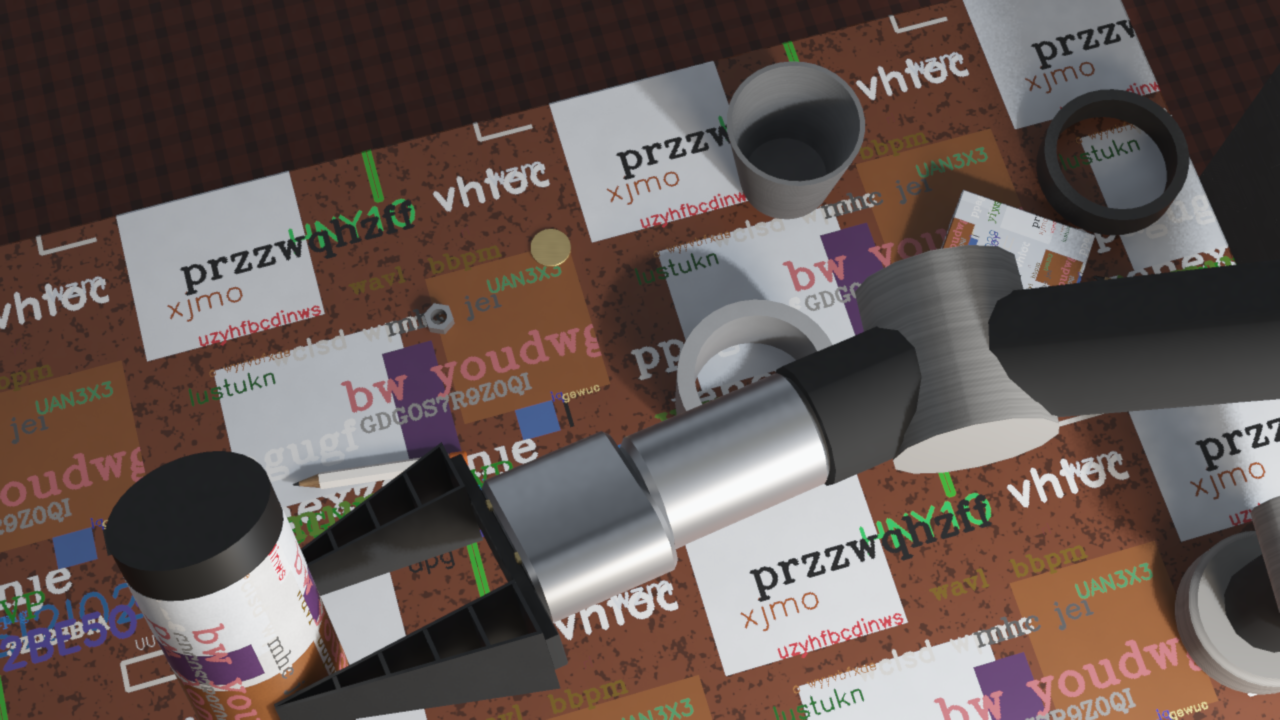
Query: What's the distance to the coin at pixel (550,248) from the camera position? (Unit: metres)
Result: 1.118 m.
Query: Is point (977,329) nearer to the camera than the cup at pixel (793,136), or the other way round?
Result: Point (977,329).
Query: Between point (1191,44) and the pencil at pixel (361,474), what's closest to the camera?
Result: The pencil at pixel (361,474).
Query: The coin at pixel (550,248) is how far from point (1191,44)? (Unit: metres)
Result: 1.105 m.
